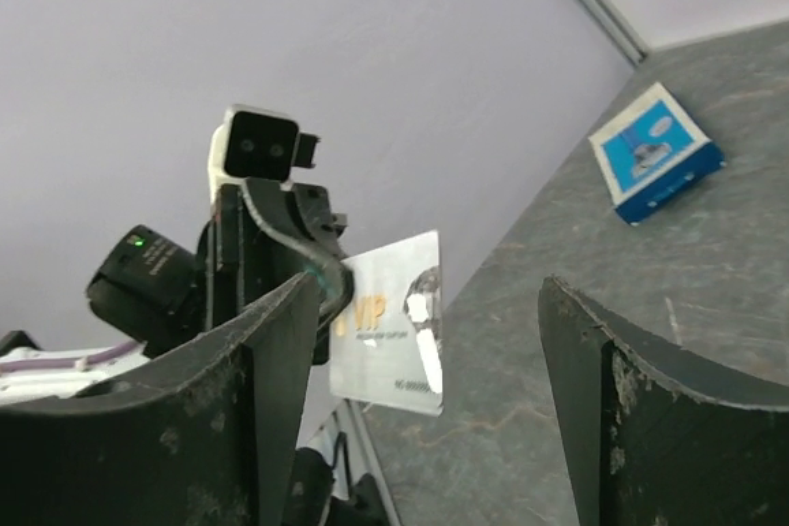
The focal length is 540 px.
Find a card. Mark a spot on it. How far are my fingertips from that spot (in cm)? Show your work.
Where the fingertips would meet: pixel (426, 286), depth ≈ 14.9 cm
Card: pixel (386, 338), depth ≈ 18.8 cm
Ahead = object depth − fingertip depth = 18.8 − 14.9 = 3.9 cm
Right of the fingertips ≈ -1.5 cm
Down from the fingertips ≈ 2.3 cm
Straight-line distance = √(ahead² + right² + down²) = √(3.9² + (-1.5)² + 2.3²) = 4.8 cm
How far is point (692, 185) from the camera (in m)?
0.55
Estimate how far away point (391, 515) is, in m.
0.56
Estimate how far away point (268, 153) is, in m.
0.33
